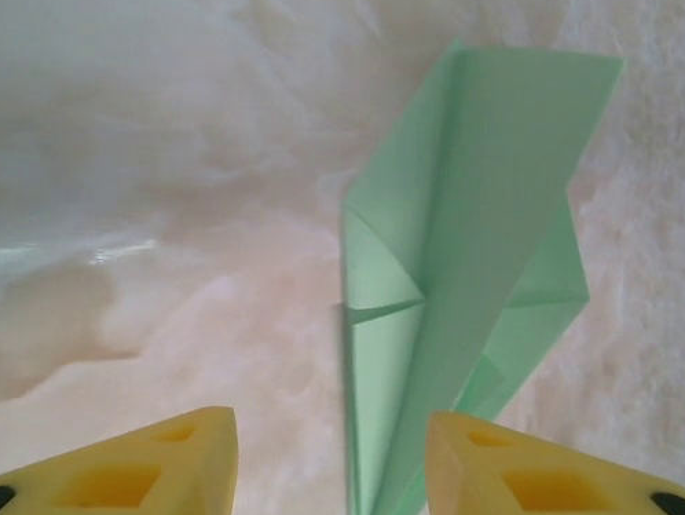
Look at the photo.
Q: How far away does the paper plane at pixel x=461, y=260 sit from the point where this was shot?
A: About 20.5 cm.
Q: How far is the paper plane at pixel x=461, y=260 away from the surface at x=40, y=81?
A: About 14.8 cm.
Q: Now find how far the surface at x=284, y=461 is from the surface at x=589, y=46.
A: About 28.7 cm.
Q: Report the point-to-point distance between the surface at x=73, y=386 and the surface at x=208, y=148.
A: About 6.9 cm.
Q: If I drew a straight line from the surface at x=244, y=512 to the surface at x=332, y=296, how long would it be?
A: About 7.0 cm.
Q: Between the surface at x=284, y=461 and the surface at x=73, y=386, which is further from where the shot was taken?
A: The surface at x=284, y=461.
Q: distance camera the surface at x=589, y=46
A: About 31.5 cm.
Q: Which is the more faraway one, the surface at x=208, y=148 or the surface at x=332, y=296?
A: The surface at x=332, y=296.
